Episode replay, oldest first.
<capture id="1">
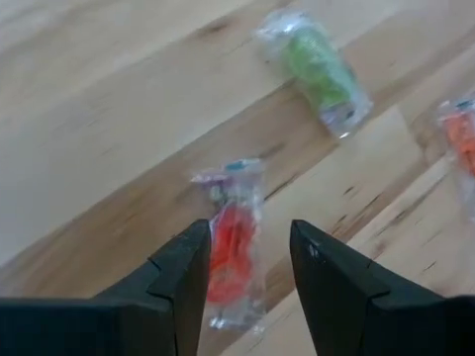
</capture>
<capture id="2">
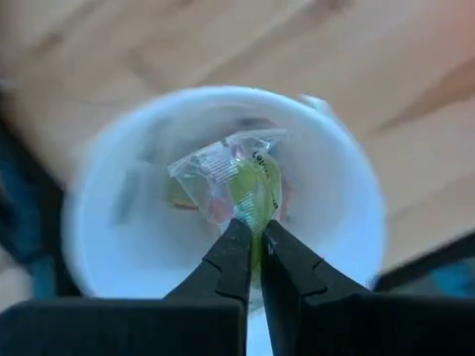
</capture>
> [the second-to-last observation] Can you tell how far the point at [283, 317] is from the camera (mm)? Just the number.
155
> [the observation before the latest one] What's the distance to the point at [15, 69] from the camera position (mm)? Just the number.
124
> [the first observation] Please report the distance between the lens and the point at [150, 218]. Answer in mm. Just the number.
138
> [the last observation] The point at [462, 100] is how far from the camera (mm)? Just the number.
242
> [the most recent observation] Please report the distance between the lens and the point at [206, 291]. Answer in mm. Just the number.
61
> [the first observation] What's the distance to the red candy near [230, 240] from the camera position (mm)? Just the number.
147
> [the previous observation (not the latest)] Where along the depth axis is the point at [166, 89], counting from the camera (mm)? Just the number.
144
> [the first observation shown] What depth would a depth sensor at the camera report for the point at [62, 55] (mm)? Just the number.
130
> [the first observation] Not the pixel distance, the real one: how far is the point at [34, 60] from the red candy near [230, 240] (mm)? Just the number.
113
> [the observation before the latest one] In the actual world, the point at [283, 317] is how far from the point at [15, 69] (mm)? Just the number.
160
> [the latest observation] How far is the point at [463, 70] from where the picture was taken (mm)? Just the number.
235
